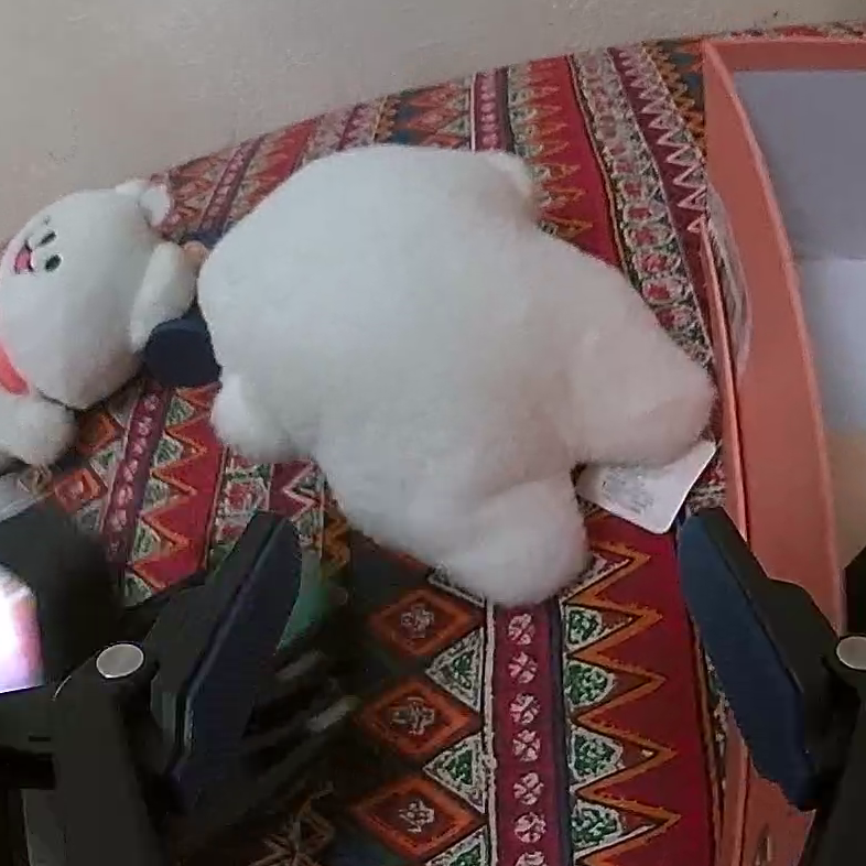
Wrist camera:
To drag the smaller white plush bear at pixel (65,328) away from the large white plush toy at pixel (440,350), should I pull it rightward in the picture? no
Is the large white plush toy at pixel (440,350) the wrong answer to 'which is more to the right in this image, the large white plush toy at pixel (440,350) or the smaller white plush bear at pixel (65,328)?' no
